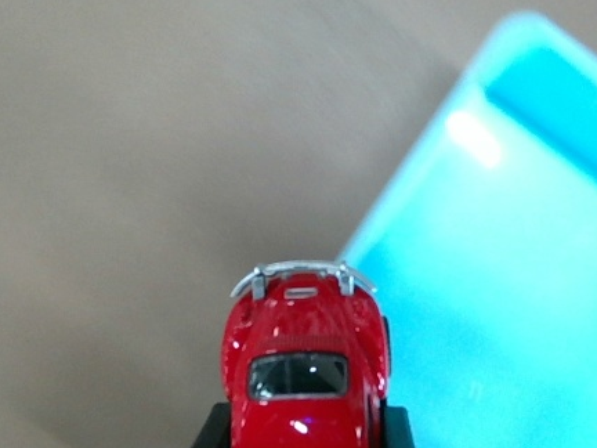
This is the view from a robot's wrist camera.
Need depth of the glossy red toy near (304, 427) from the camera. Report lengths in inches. About 4.8 inches.
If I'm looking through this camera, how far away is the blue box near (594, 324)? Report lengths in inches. About 12.0 inches.
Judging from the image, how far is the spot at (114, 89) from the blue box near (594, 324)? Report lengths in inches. About 12.5 inches.
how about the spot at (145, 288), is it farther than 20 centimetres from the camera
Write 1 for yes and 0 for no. 1
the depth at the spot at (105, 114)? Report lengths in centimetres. About 32.7 centimetres.
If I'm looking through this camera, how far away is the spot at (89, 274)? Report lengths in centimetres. About 34.1 centimetres.
